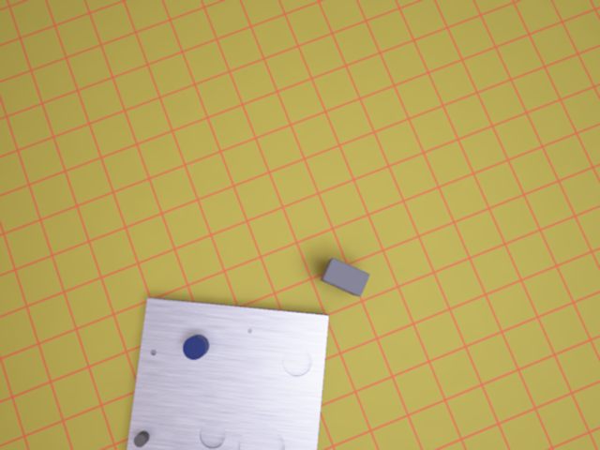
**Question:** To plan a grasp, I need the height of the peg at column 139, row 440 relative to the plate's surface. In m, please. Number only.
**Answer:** 0.011

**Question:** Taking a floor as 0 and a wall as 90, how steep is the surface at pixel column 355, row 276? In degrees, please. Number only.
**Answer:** 0

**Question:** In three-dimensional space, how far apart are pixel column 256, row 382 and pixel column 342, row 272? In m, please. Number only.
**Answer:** 0.132

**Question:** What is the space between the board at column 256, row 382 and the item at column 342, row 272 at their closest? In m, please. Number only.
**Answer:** 0.027

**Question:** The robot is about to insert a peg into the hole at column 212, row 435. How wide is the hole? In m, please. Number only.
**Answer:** 0.024

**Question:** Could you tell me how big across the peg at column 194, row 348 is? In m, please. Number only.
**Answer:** 0.021

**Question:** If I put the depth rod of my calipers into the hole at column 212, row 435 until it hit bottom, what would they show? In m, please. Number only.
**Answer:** 0.005

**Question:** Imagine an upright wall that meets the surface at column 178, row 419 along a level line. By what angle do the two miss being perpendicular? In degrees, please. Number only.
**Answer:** 0

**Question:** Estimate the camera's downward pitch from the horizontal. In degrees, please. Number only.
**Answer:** 83

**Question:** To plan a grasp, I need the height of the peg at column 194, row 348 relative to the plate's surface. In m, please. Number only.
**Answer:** 0.017

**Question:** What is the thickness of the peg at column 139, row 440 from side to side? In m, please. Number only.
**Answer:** 0.011

